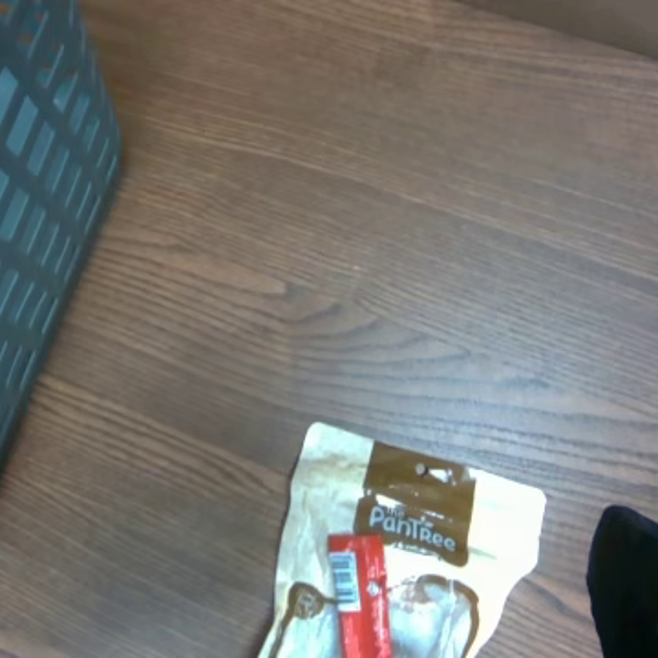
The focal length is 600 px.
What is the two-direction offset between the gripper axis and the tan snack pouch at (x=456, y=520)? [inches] 5 inches to the right, 8 inches down
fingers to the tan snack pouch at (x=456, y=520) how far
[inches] 12 inches
